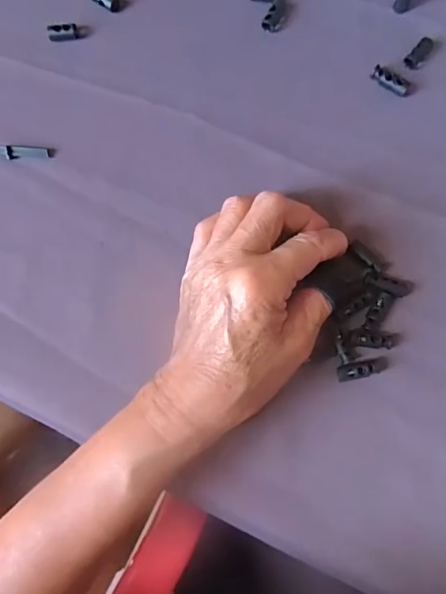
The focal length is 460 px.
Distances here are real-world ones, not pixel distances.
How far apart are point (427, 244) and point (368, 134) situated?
0.254 feet

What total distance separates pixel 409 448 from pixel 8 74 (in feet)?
1.147

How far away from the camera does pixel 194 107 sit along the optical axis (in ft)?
0.967

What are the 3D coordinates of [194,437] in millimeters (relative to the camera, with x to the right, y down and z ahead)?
(-14, 71, 230)

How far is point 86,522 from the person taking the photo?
9.06 inches

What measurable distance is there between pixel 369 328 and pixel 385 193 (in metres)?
0.085

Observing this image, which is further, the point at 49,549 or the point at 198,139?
the point at 198,139

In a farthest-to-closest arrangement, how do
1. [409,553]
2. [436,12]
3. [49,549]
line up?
[436,12]
[409,553]
[49,549]

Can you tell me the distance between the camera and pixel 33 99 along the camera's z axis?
0.304 m

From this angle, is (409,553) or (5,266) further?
(5,266)

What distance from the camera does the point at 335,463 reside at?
26.9 cm

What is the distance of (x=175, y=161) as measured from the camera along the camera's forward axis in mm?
292

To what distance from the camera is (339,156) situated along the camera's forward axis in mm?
284

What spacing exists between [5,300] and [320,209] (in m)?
0.207

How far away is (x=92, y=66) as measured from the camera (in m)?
0.304

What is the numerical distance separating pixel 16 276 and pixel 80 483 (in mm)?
138

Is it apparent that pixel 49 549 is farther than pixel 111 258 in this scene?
No

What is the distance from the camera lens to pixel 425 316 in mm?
275

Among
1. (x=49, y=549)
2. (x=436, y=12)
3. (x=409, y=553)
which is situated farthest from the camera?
(x=436, y=12)

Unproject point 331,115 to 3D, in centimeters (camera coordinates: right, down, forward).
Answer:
(6.8, -11.3, 28.6)

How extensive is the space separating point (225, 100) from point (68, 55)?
11.1cm

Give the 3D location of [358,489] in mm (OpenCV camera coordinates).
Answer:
(80, 113, 266)

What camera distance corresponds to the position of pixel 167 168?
29.2 cm
